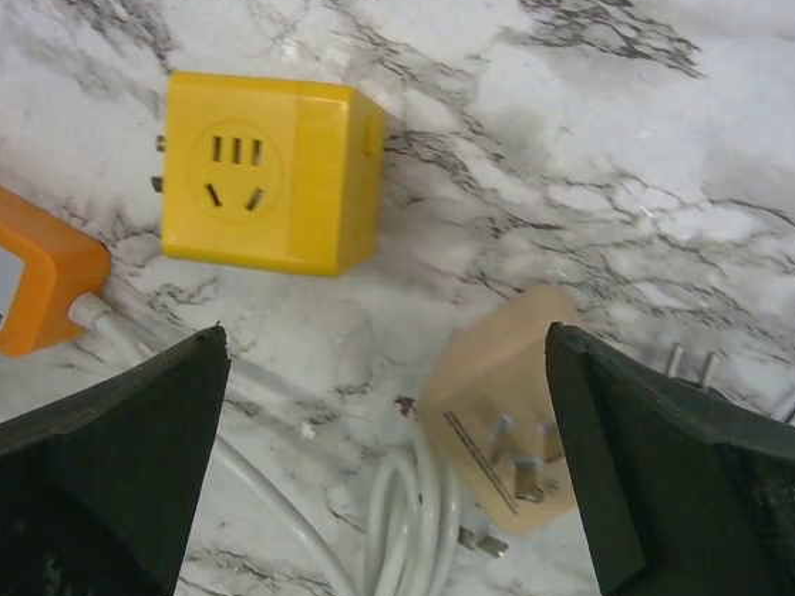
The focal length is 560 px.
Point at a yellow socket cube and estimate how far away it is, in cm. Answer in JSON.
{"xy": [268, 175], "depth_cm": 16.9}
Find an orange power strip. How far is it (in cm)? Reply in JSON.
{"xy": [16, 270], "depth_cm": 21.8}
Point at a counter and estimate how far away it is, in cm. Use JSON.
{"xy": [635, 135], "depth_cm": 20.8}
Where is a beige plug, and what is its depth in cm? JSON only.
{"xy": [509, 423], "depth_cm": 16.8}
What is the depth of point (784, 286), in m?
0.208
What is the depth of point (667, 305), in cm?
21.5
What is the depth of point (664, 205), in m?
0.210
